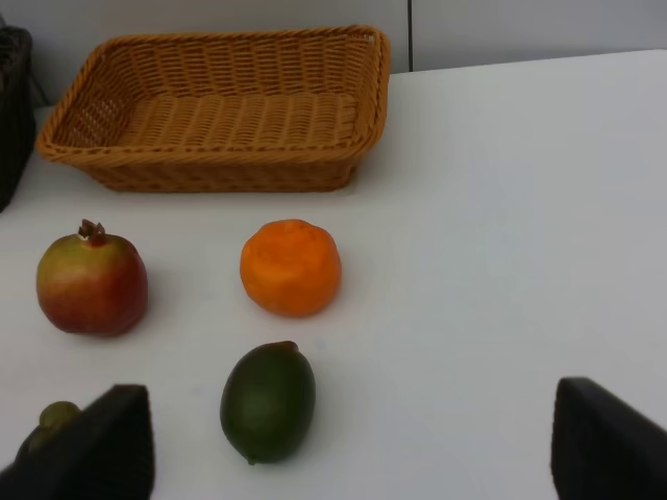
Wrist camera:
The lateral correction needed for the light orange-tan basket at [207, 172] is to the left.
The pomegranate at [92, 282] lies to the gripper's left.
